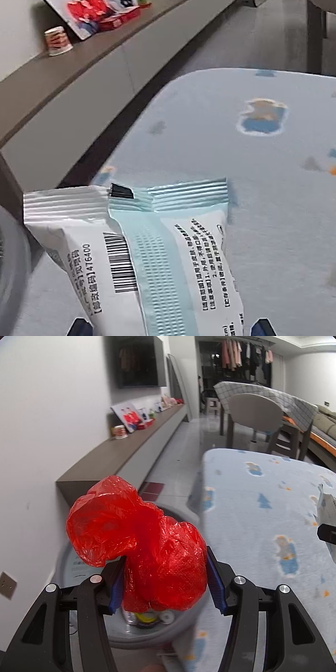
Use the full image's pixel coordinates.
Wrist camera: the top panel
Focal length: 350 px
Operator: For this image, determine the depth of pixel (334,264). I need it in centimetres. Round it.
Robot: 23
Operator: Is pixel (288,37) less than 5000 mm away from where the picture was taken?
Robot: Yep
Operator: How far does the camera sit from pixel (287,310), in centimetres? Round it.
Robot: 21
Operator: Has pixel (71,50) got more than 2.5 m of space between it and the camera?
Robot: Nope
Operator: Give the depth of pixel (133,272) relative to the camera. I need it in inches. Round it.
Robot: 4
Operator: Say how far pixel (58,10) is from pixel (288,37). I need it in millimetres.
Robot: 1514
